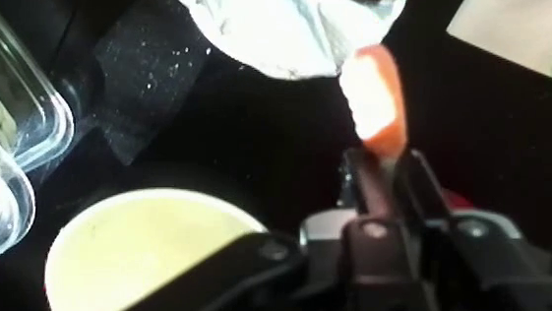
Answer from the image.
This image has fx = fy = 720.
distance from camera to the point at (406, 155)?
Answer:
approx. 16.5 centimetres
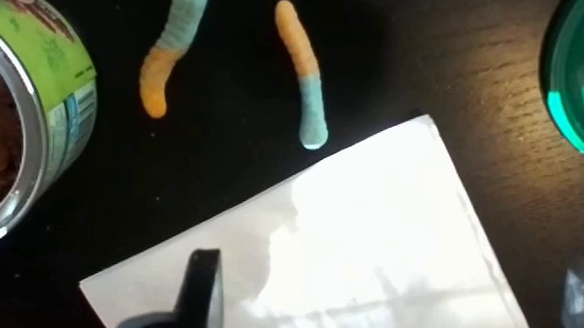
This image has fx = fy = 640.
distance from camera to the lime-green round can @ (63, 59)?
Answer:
approx. 21.6 centimetres
